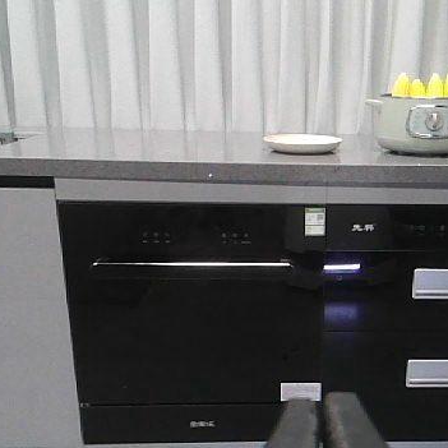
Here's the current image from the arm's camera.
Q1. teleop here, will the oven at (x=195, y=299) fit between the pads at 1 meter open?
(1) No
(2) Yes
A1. 2

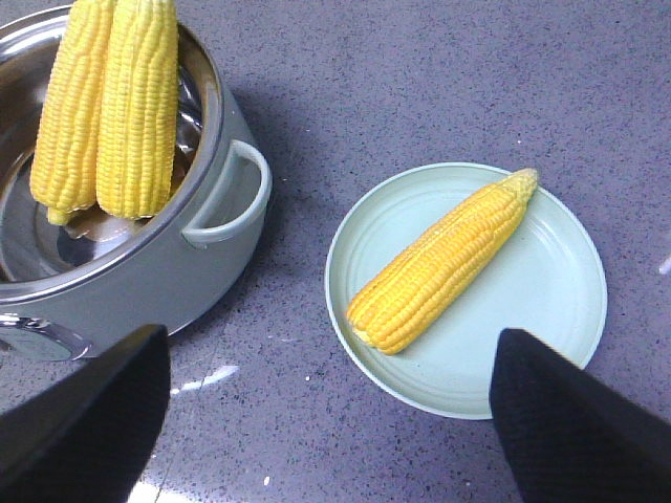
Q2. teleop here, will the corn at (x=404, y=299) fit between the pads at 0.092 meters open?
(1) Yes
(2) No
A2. 1

